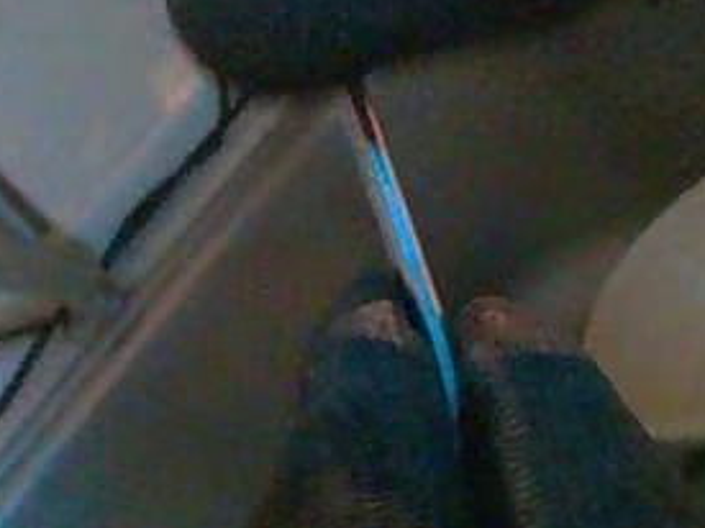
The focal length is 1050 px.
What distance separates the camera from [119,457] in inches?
18.38

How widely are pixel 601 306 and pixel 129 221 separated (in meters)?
0.257

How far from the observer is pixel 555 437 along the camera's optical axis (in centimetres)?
7.0

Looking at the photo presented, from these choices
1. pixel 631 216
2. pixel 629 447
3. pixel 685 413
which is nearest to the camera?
pixel 629 447

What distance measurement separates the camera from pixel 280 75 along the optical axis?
0.088 m

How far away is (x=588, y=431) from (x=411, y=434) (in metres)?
0.012

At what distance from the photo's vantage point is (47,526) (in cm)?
44.6

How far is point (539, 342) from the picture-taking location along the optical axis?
0.082m

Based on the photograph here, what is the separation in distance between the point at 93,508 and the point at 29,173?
19.1 centimetres

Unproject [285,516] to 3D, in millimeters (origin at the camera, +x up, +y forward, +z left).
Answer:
(-16, 66, 4)

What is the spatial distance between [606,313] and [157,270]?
22.1cm

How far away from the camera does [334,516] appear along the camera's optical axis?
64 millimetres

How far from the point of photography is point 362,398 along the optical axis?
0.075 metres

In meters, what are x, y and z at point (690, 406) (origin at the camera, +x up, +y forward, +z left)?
(-0.058, 0.426, -0.139)

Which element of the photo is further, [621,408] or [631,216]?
[631,216]

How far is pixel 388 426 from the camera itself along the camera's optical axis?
0.234 feet

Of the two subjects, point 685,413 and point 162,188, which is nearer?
point 685,413

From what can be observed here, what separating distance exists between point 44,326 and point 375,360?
0.472 meters

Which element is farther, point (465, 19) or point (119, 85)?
point (119, 85)

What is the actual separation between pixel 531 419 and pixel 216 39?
44mm

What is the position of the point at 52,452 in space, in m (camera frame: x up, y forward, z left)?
(-0.083, 0.457, 0.132)

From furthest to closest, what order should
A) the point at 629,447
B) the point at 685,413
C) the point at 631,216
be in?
the point at 631,216 > the point at 685,413 > the point at 629,447

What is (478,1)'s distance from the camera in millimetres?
80
